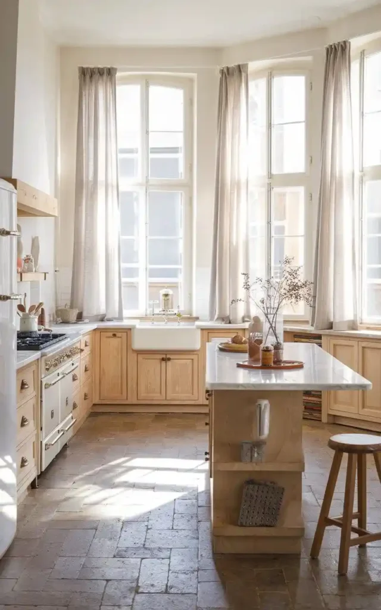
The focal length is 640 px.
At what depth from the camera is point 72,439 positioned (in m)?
5.41

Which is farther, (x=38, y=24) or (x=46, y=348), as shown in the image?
(x=38, y=24)

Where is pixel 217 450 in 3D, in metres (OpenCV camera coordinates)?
(0.13, 0.72, 3.14)

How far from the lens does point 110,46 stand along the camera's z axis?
681 cm

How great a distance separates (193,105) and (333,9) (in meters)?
1.79

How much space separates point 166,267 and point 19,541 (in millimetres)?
4185

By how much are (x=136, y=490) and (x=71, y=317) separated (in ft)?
9.04

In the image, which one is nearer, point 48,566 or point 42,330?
point 48,566

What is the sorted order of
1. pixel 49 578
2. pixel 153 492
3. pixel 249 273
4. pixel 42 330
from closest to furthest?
pixel 49 578 → pixel 153 492 → pixel 42 330 → pixel 249 273

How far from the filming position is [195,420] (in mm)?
6109

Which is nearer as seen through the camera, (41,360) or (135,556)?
(135,556)

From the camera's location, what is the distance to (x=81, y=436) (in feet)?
18.0

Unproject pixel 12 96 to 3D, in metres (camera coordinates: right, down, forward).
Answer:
(-1.31, -1.53, 4.69)

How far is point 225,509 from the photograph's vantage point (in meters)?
3.18

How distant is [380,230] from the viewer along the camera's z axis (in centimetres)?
610

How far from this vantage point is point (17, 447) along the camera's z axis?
3.73 meters

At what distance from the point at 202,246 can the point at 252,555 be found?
4.22 m

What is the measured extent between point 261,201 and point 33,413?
373 cm

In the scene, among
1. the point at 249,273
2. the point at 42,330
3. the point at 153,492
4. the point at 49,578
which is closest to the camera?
the point at 49,578

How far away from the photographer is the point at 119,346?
250 inches

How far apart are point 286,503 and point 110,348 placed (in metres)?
3.46

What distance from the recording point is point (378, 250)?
6.12 meters

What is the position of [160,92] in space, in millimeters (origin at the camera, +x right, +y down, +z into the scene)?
(-333, -2355, 7070)
